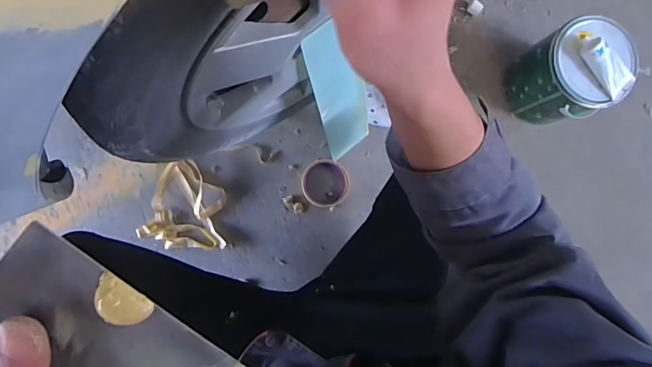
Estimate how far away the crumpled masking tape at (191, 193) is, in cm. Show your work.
Edge pixels: (136, 234), (219, 234)
Physical span ≈ 15.1 cm
Apparent span = 219 − 136 = 83 px
Focal length ≈ 440 px
Depth = focal length × physical span / apparent span = 440 × 15.1 / 83 = 80.0 cm
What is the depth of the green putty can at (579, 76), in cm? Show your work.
Edge pixels: (507, 101), (633, 42)
Physical span ≈ 26.4 cm
Apparent span = √((633 − 507)² + (101 − 42)²) = 139 px
Depth = focal length × physical span / apparent span = 440 × 26.4 / 139 = 83.6 cm
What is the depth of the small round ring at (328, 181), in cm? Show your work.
Edge pixels: (325, 159), (325, 208)
Physical span ≈ 9.4 cm
Apparent span = 208 − 159 = 49 px
Depth = focal length × physical span / apparent span = 440 × 9.4 / 49 = 84.4 cm
